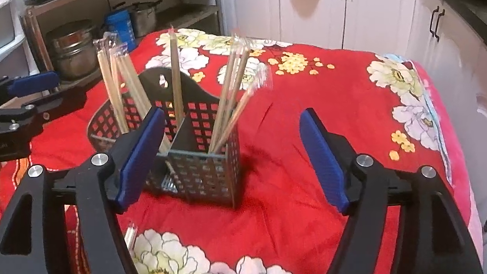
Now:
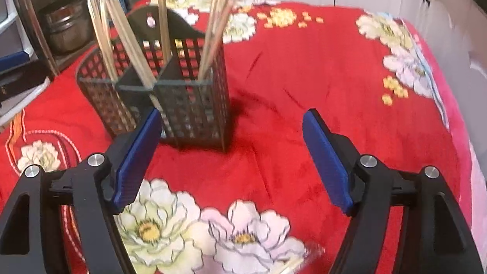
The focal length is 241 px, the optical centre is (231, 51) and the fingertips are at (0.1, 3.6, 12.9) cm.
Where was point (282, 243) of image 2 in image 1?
out of view
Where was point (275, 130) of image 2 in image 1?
[284, 190]
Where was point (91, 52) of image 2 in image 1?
[102, 107]
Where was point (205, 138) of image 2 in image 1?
[216, 196]
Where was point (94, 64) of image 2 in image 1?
[104, 118]
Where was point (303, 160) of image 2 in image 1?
[310, 219]
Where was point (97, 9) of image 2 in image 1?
[107, 61]
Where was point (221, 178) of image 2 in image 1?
[230, 235]
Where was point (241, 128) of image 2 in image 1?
[251, 187]
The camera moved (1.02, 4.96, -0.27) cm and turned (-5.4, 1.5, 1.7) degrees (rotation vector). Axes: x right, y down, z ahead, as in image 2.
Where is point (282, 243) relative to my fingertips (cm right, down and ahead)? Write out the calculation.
Same point in image 1: out of view, so can't triangulate
Depth ≈ 16.7 cm
Right of the camera ≈ 4.7 cm
Down from the camera ≈ 17.9 cm
From the fingertips = (right, down, depth) - fingertips = (4.7, 17.9, 16.7) - (0.1, 3.6, 12.9) = (4.6, 14.3, 3.8) cm
If I closed now, would that point be between the fingertips? no
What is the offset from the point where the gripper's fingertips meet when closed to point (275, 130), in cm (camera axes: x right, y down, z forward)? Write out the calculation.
Same point in image 1: (284, 190)
Lens distortion: too large to triangulate
Depth ≈ 27.7 cm
Right of the camera ≈ 5.3 cm
Down from the camera ≈ 9.6 cm
From the fingertips = (right, down, depth) - fingertips = (5.3, 9.6, 27.7) - (0.1, 3.6, 12.9) = (5.2, 6.0, 14.8) cm
If I closed now, would that point be between the fingertips? no
